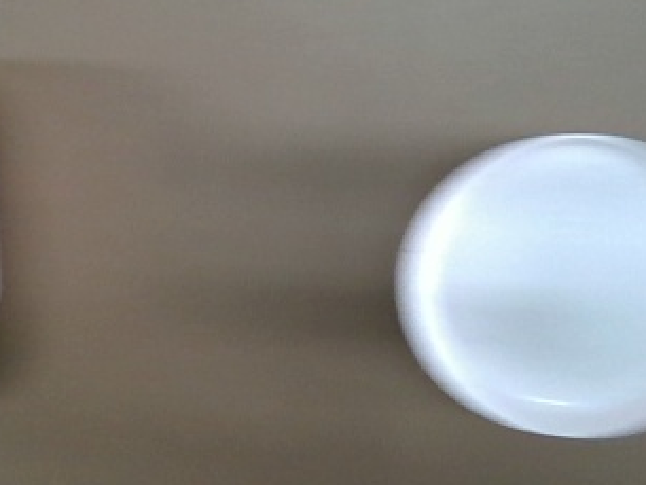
### So how far away from us is the point at (90, 452) in this picture?
about 24.2 inches

### camera to the point at (212, 316) distance pls
about 22.3 inches

### Tell me if the point at (24, 293) is beyond 40 inches from the camera. Write 1 for yes and 0 for no.
0

